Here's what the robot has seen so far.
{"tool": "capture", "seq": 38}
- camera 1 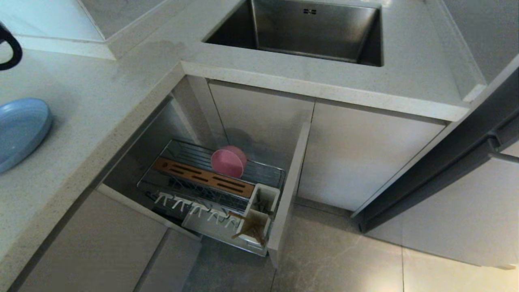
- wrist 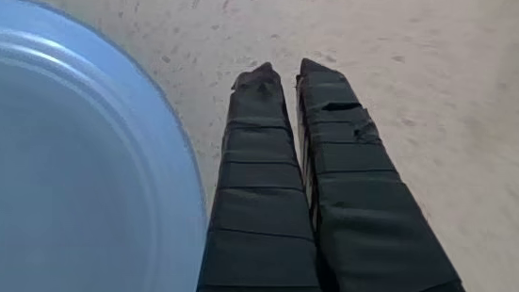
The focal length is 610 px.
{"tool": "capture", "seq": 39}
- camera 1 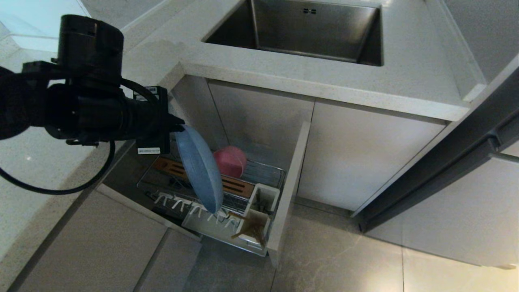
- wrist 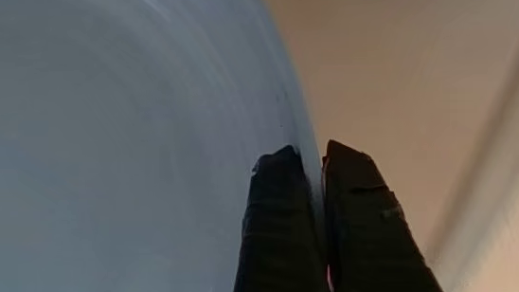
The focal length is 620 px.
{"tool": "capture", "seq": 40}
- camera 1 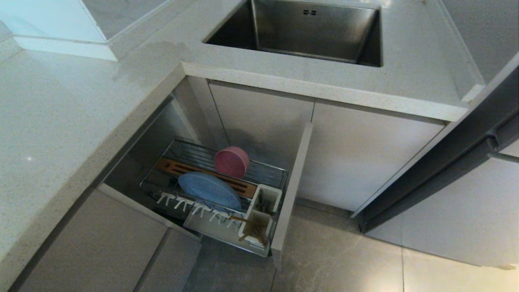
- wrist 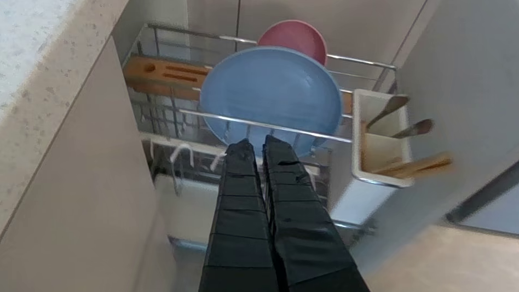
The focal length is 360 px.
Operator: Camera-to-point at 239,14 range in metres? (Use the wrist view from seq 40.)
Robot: 0.704 m
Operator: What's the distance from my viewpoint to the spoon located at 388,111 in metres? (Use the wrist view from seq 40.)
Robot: 0.557 m
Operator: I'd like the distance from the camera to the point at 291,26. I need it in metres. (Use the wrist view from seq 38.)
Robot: 0.290 m
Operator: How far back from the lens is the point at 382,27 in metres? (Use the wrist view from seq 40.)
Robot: 0.688 m
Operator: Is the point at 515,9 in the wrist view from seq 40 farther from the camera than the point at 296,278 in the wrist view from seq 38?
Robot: yes
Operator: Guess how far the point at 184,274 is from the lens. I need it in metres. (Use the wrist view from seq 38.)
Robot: 0.247 m
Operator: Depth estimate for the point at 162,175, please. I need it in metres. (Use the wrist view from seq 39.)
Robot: 0.153 m
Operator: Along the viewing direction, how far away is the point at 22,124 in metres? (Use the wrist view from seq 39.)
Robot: 0.159 m
